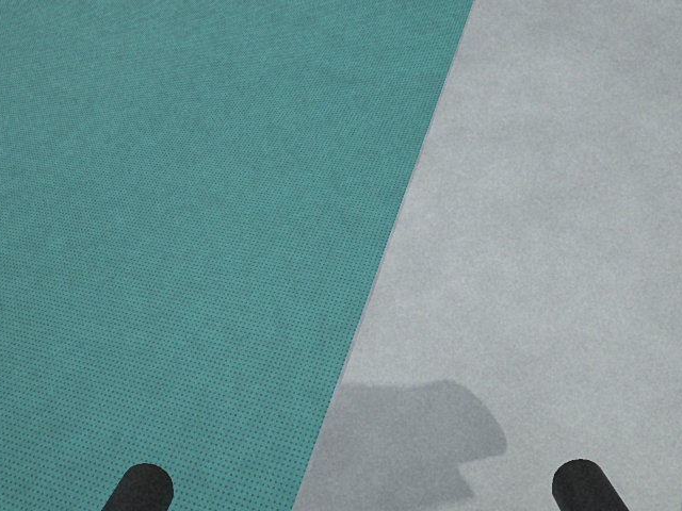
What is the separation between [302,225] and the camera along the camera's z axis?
1.554 m

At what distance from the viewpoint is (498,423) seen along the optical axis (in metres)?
0.169

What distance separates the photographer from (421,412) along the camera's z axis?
0.572 feet

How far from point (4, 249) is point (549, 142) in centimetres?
176.9

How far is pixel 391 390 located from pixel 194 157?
5.791 feet

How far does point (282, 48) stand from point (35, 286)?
1361 millimetres

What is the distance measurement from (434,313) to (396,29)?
2.287 m

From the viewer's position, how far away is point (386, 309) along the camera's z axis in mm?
203

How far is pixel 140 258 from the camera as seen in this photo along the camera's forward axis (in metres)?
1.540

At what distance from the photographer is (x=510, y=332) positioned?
19.0cm

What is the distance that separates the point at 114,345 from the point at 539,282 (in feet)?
4.380

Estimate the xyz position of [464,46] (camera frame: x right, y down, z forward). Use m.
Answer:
(0.075, -0.128, 0.321)

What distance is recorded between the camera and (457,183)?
0.799ft

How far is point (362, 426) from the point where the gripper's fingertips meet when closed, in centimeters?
3.5

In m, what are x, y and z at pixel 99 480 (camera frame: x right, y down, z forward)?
(-0.507, 0.474, 1.129)

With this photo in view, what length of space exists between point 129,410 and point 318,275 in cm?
55.6

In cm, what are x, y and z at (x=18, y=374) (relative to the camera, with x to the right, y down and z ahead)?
(-79.4, 29.3, 132.8)

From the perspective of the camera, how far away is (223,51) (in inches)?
90.09

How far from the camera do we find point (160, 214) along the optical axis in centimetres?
165.3
